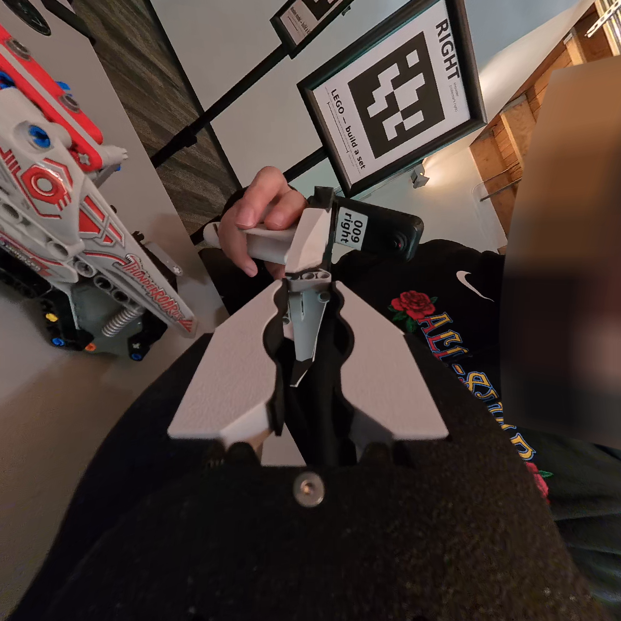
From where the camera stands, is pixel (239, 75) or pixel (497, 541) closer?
Pixel (497, 541).
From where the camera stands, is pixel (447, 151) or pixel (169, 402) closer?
Pixel (169, 402).
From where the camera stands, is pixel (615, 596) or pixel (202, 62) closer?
Pixel (615, 596).
